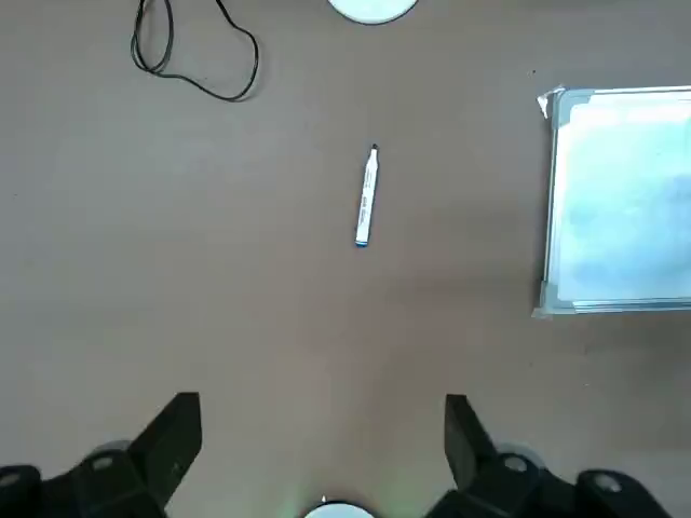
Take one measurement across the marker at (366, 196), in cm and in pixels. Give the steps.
Physical size: about 13.7 cm
Edge pixels: (360, 246), (374, 145)
Size in the image = sqrt((374 - 360)^2 + (246 - 145)^2) = 102 px
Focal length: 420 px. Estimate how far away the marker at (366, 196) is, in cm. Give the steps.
Distance = focal length * physical size / size in the image = 420 * 13.7 / 102 = 56.4 cm
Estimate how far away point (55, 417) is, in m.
0.649
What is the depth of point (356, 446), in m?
0.647
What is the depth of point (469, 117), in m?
0.547
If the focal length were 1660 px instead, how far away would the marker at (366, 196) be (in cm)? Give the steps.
Distance = focal length * physical size / size in the image = 1660 * 13.7 / 102 = 223.0 cm
